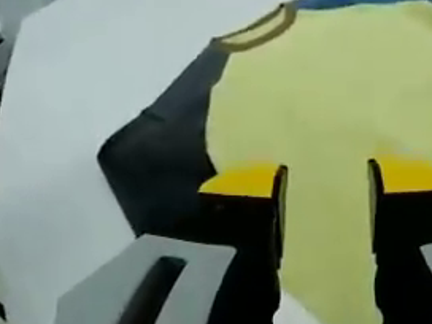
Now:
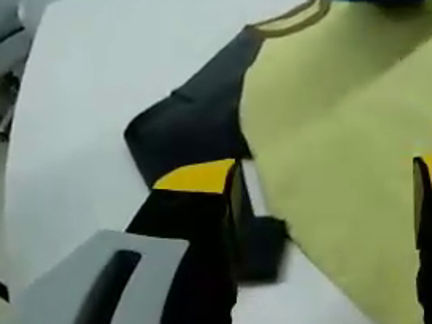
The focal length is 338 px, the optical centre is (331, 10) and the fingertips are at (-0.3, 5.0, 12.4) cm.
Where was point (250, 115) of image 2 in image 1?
[216, 134]
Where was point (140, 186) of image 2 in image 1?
[116, 209]
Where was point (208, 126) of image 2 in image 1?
[177, 146]
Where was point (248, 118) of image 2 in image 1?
[214, 138]
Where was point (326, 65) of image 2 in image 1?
[292, 79]
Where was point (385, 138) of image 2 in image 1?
[350, 154]
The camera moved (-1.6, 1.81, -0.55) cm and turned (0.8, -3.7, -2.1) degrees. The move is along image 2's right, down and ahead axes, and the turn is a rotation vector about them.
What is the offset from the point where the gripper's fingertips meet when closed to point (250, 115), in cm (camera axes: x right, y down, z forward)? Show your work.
In image 1: (216, 134)
Lens distortion: too large to triangulate
Estimated depth ≈ 29.6 cm
Right of the camera ≈ -7.5 cm
Down from the camera ≈ 9.7 cm
Offset = (right, down, depth) - fingertips = (-7.5, 9.7, 29.6) - (-0.3, 5.0, 12.4) = (-7.2, 4.7, 17.2) cm
Between the fingers? no
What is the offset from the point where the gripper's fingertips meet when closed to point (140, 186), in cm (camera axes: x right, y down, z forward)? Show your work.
In image 1: (116, 209)
Lens distortion: too large to triangulate
Estimated depth ≈ 23.1 cm
Right of the camera ≈ -16.7 cm
Down from the camera ≈ 15.4 cm
Offset = (right, down, depth) - fingertips = (-16.7, 15.4, 23.1) - (-0.3, 5.0, 12.4) = (-16.4, 10.4, 10.7) cm
Between the fingers? no
